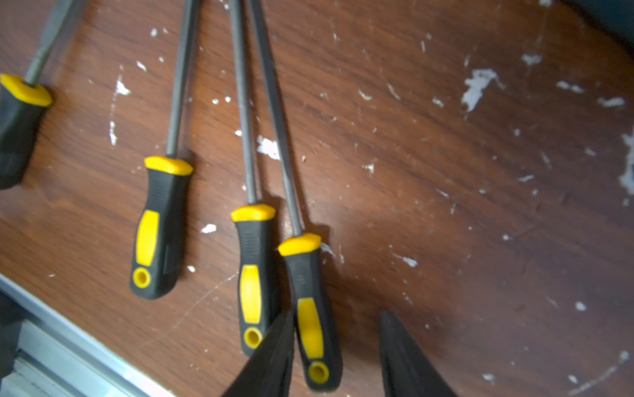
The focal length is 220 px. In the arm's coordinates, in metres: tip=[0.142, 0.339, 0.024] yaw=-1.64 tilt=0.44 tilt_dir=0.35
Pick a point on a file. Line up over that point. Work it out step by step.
File: pixel (308, 291)
Where the gripper would land: (332, 328)
Error right in the image: about -0.009 m
Error up in the image: about 0.016 m
Image right, in the arm's axes = (cos(yaw), sin(yaw)) = (cos(-1.64), sin(-1.64)) = (-0.069, -0.998)
Image up, in the arm's axes = (-sin(yaw), cos(yaw)) = (0.998, -0.069)
Move = error right * image right + error up * image up = -0.009 * (-0.069, -0.998) + 0.016 * (0.998, -0.069) = (0.017, 0.008) m
New position = tip + move = (0.142, 0.339) + (0.017, 0.008) = (0.159, 0.347) m
Length of the move = sqrt(0.017^2 + 0.008^2) = 0.019 m
Already lined up (within 0.02 m)? 0.019 < 0.02, so yes
